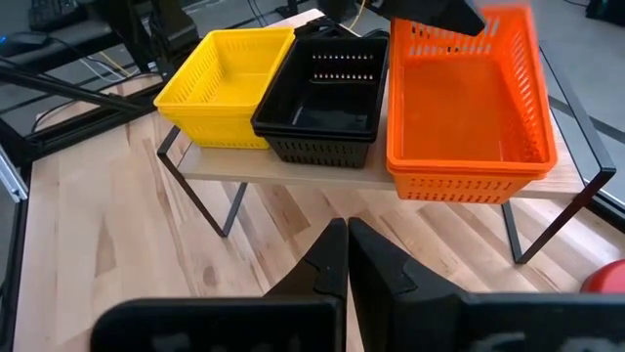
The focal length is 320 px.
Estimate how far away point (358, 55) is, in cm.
37.6
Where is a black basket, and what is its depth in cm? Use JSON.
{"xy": [315, 118], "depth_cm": 36.7}
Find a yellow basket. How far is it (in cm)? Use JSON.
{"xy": [225, 72], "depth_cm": 43.0}
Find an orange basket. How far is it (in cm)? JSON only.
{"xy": [472, 146], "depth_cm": 30.0}
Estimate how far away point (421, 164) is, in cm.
22.9
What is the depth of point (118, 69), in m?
0.888
